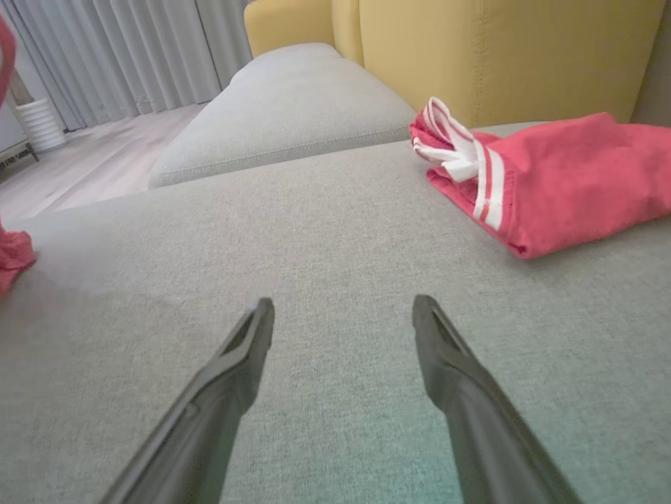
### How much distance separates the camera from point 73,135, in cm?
342.2

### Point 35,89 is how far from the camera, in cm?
304.1

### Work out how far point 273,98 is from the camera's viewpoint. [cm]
85.4

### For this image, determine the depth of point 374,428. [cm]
14.5

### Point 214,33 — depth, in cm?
334.6

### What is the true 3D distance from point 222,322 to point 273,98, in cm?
77.4

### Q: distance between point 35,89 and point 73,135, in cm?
47.7

